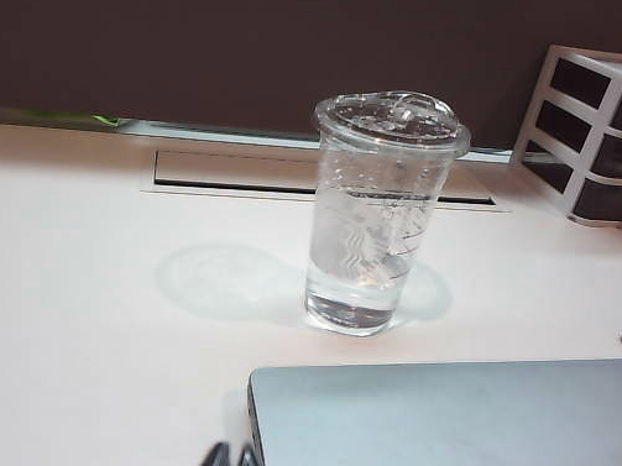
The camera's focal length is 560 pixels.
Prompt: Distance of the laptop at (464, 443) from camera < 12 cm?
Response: no

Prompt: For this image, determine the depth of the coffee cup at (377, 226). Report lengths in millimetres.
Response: 341 mm

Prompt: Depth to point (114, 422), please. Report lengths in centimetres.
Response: 28.8 cm

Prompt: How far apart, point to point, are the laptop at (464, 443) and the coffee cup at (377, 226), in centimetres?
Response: 12.8 cm

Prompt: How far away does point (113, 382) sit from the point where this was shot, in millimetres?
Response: 312 mm

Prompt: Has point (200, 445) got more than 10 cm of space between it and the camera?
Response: yes

